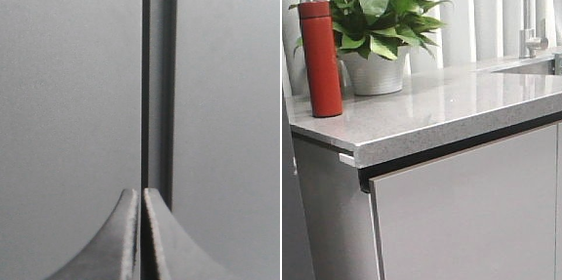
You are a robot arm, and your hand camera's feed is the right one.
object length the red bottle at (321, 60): 232 mm
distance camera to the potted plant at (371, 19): 1093 mm
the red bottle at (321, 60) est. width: 63 mm
